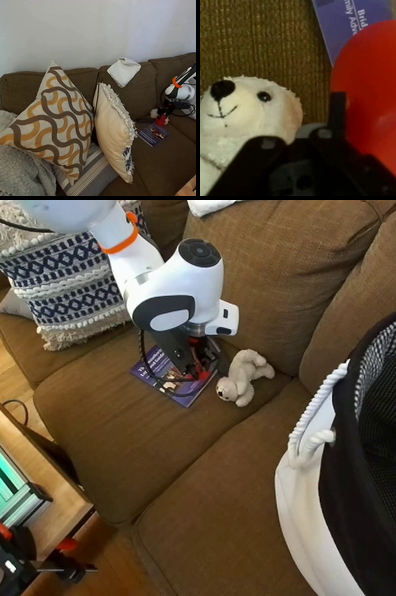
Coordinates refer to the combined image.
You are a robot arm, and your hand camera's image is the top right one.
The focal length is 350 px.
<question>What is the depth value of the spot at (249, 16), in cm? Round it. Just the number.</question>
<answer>24</answer>
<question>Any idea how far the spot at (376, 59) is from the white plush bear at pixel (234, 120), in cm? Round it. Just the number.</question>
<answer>9</answer>
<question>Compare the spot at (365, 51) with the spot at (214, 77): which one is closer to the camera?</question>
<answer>spot at (365, 51)</answer>
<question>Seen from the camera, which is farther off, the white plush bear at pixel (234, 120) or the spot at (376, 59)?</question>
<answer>white plush bear at pixel (234, 120)</answer>
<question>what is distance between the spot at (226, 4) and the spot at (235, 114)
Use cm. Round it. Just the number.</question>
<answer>8</answer>
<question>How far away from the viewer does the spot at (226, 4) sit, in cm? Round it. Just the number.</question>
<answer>24</answer>
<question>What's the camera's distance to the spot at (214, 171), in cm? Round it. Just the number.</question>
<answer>22</answer>
